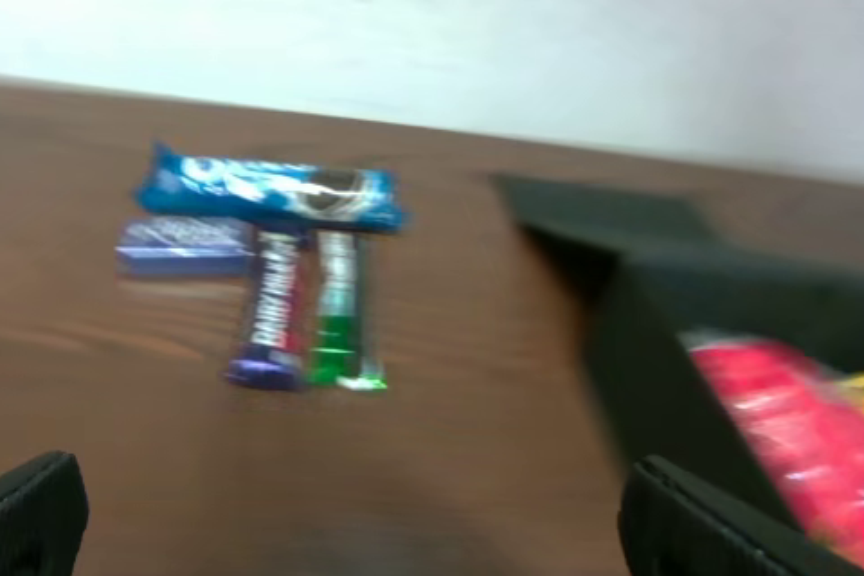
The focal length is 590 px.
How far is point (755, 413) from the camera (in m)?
0.267
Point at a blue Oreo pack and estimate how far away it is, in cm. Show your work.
Pixel: (249, 189)
Endpoints: (148, 177), (398, 207)
Span in the image = √((398 − 148)² + (207 − 177)²) = 252 px
Physical span ≈ 17.8 cm
Distance from the camera = focal length × physical span ÷ span in the image = 590 × 17.8 ÷ 252 = 41.7 cm
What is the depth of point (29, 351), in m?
0.313
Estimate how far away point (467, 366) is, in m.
0.350
